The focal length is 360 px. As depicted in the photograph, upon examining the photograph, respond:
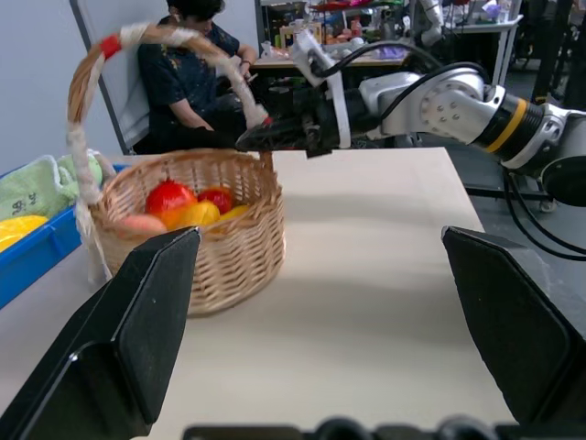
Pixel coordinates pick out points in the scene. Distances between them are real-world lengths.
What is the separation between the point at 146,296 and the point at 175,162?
0.430 meters

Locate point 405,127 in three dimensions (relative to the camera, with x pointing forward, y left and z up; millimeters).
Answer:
(360, -114, 93)

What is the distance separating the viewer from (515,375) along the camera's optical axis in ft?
0.231

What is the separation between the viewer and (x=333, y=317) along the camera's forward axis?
351mm

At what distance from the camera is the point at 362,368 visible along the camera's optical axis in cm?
30.4

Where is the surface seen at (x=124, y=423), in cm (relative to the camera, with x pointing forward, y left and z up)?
(6.5, 3.0, -3.7)

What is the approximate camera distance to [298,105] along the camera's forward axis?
1.205 ft

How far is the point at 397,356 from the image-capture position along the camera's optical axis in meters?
0.310

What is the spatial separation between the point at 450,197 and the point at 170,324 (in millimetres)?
521

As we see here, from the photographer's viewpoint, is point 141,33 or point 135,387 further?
point 141,33

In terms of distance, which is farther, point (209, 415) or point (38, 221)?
point (38, 221)

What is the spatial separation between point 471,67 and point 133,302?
368 mm

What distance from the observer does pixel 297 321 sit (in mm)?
351

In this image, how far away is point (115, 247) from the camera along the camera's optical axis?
1.082 ft

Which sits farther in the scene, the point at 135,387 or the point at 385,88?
the point at 385,88

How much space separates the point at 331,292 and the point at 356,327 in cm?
5.0

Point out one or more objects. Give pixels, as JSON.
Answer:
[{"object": "person", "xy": [197, 73]}]

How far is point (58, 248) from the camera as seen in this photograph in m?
0.496
